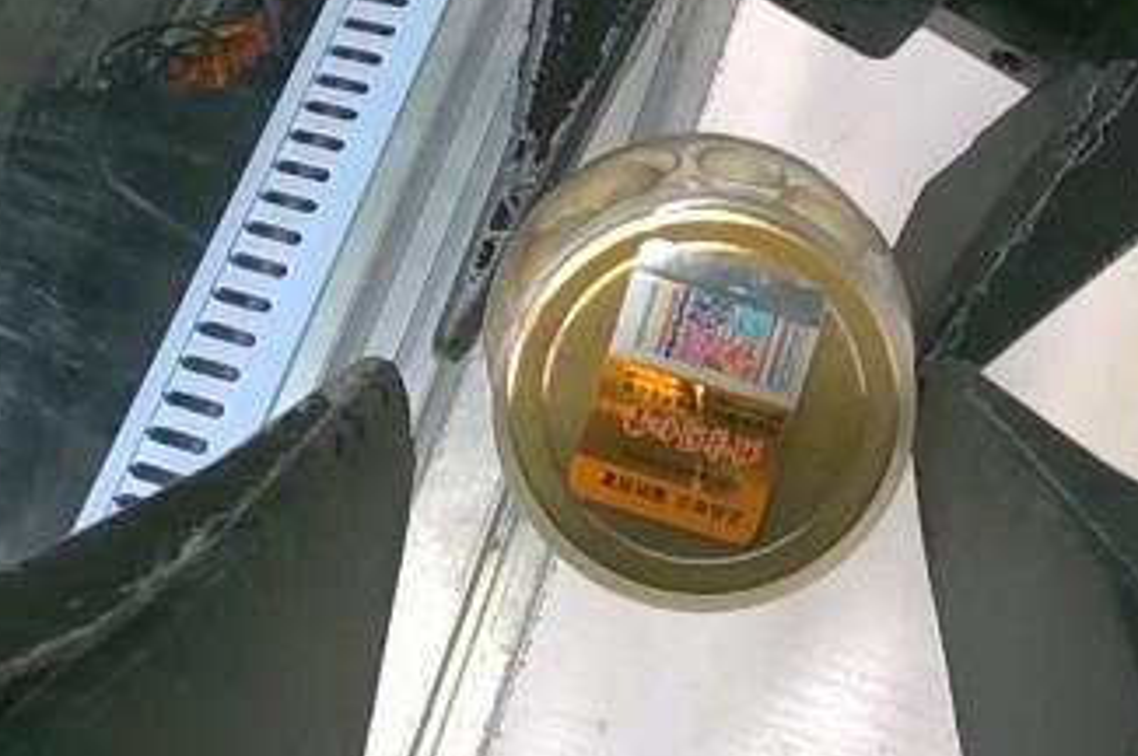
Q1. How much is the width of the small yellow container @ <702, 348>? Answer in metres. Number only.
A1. 0.039

